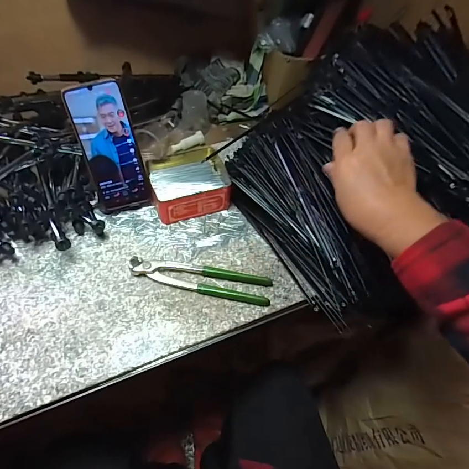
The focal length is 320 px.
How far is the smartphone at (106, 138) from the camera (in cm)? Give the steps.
Edge pixels: (87, 82), (129, 209)
Actual span parallel to the image plane ≈ 19.3 cm
Apparent span = √((129 − 87)² + (209 − 82)²) = 134 px
Distance = focal length × actual span / apparent span = 320 × 19.3 / 134 = 46.1 cm
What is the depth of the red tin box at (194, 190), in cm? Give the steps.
Edge pixels: (152, 196), (228, 175)
Actual span parallel to the image plane ≈ 12.9 cm
Apparent span = √((228 − 152)² + (196 − 175)²) = 79 px
Distance = focal length × actual span / apparent span = 320 × 12.9 / 79 = 52.3 cm
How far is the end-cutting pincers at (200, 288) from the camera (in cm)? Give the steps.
Edge pixels: (130, 259), (271, 286)
Actual span parallel to the image plane ≈ 20.3 cm
Apparent span = √((271 − 130)² + (286 − 259)²) = 144 px
Distance = focal length × actual span / apparent span = 320 × 20.3 / 144 = 45.1 cm
